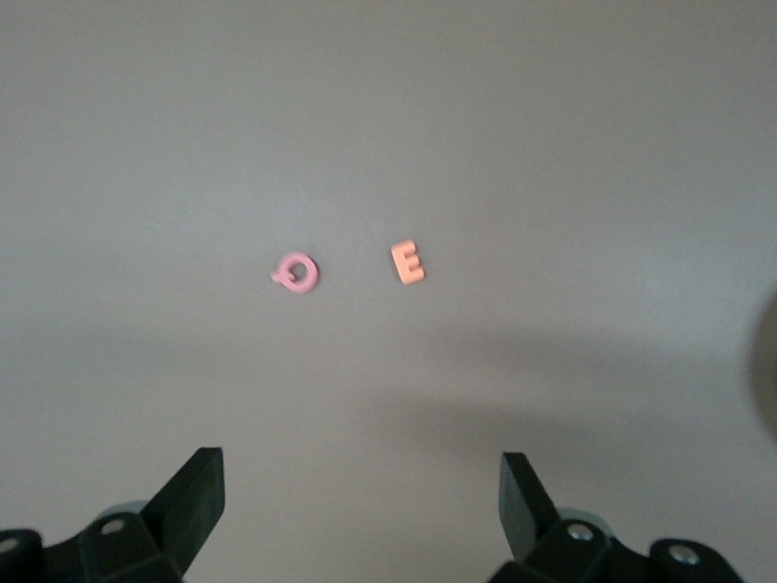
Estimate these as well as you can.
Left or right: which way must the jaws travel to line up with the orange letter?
right
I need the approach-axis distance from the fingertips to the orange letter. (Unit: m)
0.244
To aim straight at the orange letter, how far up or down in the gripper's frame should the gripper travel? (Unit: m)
0.079 up
